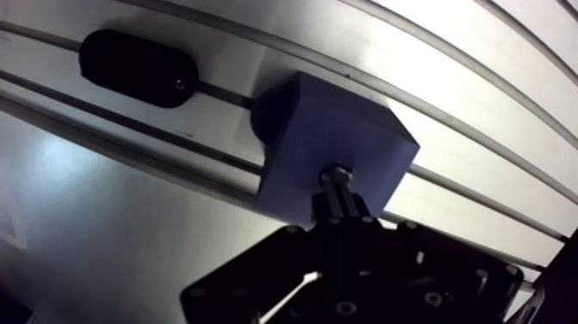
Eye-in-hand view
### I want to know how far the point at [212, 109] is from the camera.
9.7 inches

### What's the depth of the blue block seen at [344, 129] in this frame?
6.9 inches

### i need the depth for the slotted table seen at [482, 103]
8.9 inches

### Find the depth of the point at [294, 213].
7.8 inches

